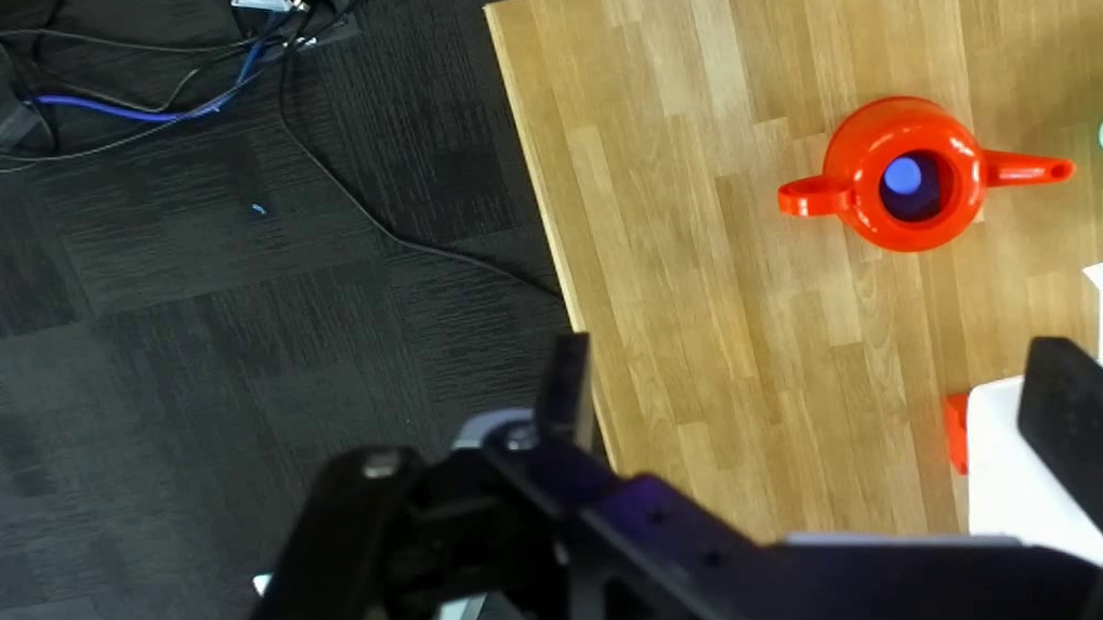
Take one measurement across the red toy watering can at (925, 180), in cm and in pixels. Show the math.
Physical span ~ 9.8 cm
Opposite edges: (901, 250), (949, 114)
Apparent span = sqrt((949 - 901)**2 + (250 - 114)**2) = 144 px
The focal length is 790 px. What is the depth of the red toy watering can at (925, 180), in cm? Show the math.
Distance from the camera = focal length * physical span / apparent span = 790 * 9.8 / 144 = 53.8 cm
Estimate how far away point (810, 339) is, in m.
0.676
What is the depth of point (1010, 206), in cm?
63.3
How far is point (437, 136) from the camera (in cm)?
140.3
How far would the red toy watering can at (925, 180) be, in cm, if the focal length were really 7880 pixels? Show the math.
Distance from the camera = focal length * physical span / apparent span = 7880 * 9.8 / 144 = 536.3 cm
